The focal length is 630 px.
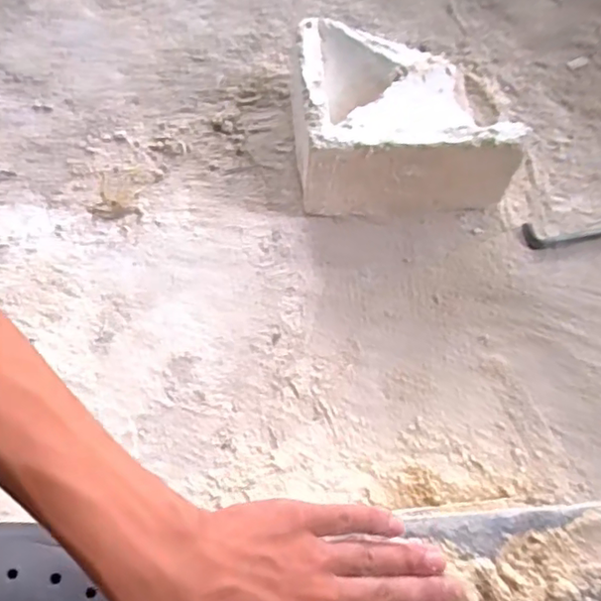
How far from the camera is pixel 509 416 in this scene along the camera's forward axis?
0.550 metres

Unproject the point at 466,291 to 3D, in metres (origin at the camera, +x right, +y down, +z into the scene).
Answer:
(0.157, -0.009, 0.594)

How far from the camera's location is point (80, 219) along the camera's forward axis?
1.963 feet

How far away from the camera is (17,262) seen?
574 millimetres

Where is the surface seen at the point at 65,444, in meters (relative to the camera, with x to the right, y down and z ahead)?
(-0.107, 0.066, 0.286)

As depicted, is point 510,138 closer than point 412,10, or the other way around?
point 510,138

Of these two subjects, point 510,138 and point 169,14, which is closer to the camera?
point 510,138

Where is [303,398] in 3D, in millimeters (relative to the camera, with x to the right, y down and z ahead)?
(3, 84, 543)

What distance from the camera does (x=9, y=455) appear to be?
0.274 meters

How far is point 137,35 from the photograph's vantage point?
2.349 feet

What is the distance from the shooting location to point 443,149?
1.816ft

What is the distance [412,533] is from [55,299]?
0.365 m

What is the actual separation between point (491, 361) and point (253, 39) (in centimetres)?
46.0

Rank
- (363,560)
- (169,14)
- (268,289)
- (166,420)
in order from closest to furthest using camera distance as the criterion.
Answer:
(363,560) < (166,420) < (268,289) < (169,14)

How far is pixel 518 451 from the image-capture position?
1.766ft

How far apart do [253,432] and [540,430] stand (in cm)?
24.9

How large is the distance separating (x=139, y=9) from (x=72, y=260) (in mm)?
348

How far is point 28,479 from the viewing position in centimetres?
27.6

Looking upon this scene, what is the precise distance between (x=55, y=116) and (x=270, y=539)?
51.9cm

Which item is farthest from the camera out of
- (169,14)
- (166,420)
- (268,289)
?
(169,14)

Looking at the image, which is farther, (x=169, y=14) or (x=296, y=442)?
(x=169, y=14)

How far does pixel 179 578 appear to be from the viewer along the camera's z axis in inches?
11.50

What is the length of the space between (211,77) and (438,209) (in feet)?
0.970
